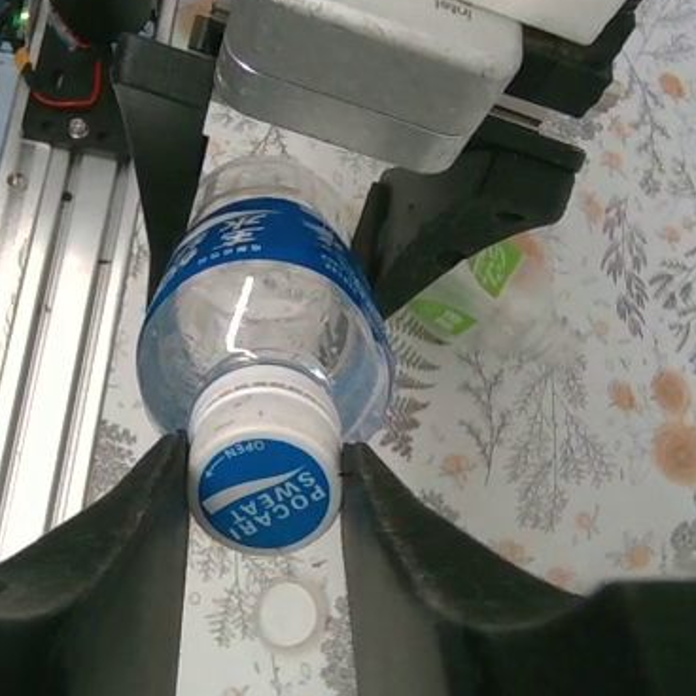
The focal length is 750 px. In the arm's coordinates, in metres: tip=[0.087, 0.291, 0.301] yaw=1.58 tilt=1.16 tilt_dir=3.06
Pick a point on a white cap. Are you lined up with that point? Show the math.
White cap: pixel (261, 422)
Where the gripper would land if lowered vertically: (267, 457)
Error right in the picture ≈ -0.004 m
Error up in the picture ≈ 0.003 m
Picture right, in the arm's axes = (cos(yaw), sin(yaw)) = (cos(1.58), sin(1.58)) = (-0.009, 1.000)
Picture up, in the arm's axes = (-sin(yaw), cos(yaw)) = (-1.000, -0.009)
Move = error right × picture right + error up × picture up = -0.004 × (-0.009, 1.000) + 0.003 × (-1.000, -0.009) = (-0.003, -0.004) m
Goal = tip + move = (0.087, 0.291) + (-0.003, -0.004) = (0.084, 0.287) m
Distance to move = √((-0.003)² + (-0.004)²) = 0.005 m
Lined up (within 0.02 m)? 0.005 < 0.02, so yes
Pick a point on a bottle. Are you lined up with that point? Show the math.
Bottle: pixel (265, 360)
Where the gripper would land if lowered vertically: (267, 457)
Error right in the picture ≈ -0.002 m
Error up in the picture ≈ 0.019 m
Picture right, in the arm's axes = (cos(yaw), sin(yaw)) = (cos(1.58), sin(1.58)) = (-0.009, 1.000)
Picture up, in the arm's axes = (-sin(yaw), cos(yaw)) = (-1.000, -0.009)
Move = error right × picture right + error up × picture up = -0.002 × (-0.009, 1.000) + 0.019 × (-1.000, -0.009) = (-0.019, -0.002) m
Goal = tip + move = (0.087, 0.291) + (-0.019, -0.002) = (0.068, 0.289) m
Distance to move = √((-0.019)² + (-0.002)²) = 0.019 m
Lined up (within 0.02 m)? 0.019 < 0.02, so yes
